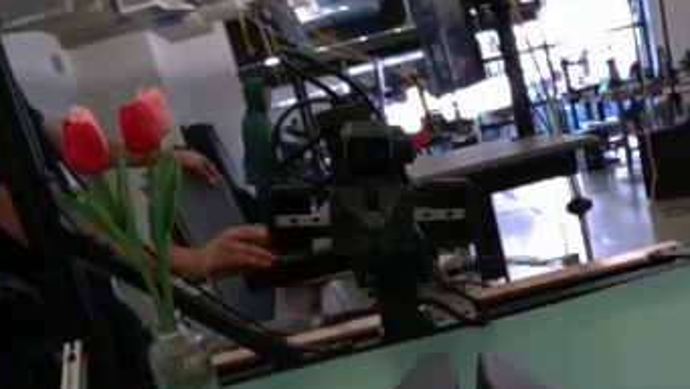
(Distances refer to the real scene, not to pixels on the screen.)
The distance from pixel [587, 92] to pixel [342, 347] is 4.95 meters.
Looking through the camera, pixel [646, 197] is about 4.91 meters away.
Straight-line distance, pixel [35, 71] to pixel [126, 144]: 5.30 meters.
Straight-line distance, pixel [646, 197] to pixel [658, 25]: 1.43 meters.
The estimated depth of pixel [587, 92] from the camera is 5.21 meters.
